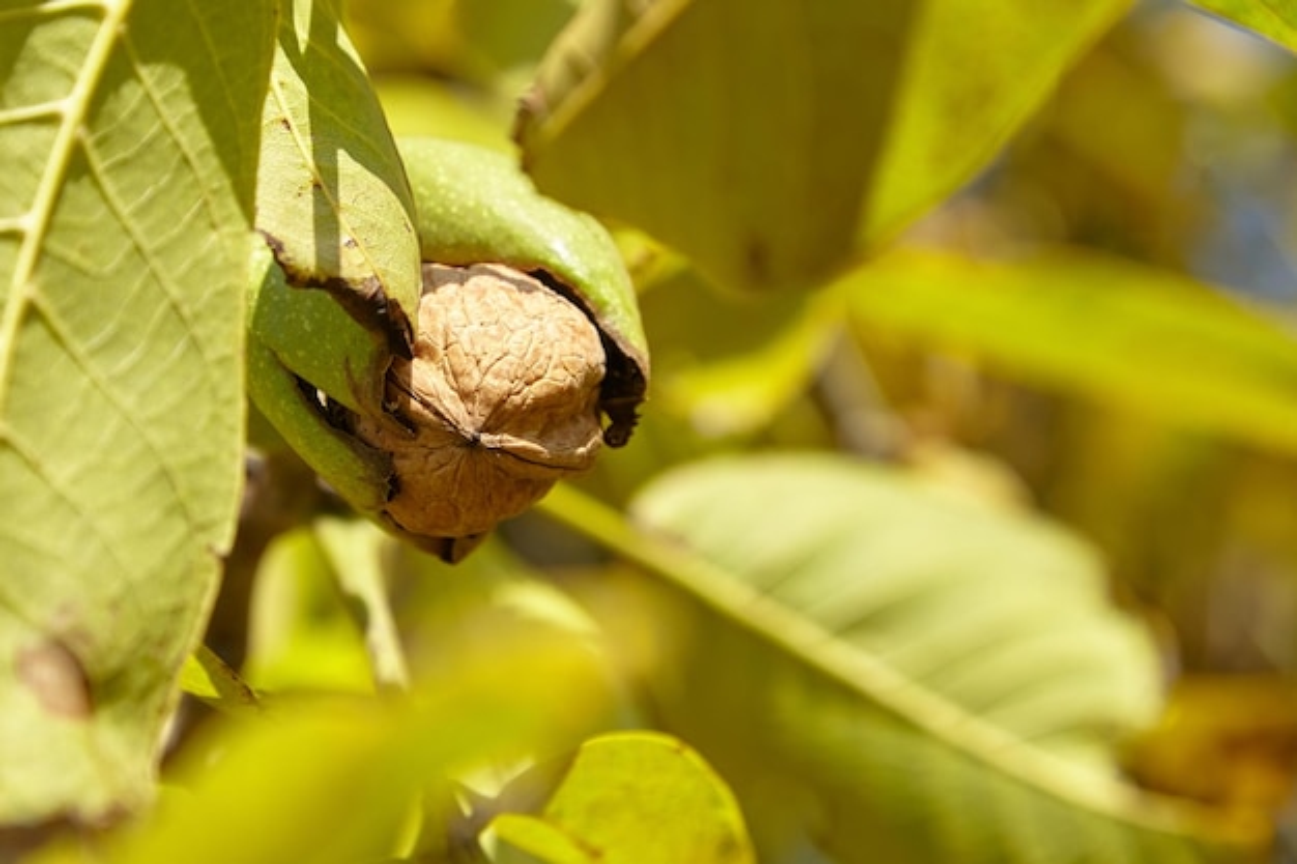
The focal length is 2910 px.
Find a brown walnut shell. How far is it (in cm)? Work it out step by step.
Position in the image: (487, 402)
Endpoints: (431, 548), (535, 278)
Size in the image = √((535 - 431)² + (548 - 278)²) = 289 px
True size ≈ 3.5 cm
Distance from the camera = focal length · true size / size in the image = 2910 · 3.5 / 289 = 35.2 cm
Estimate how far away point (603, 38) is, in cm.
45.7
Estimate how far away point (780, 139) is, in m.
0.484
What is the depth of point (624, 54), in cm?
45.7
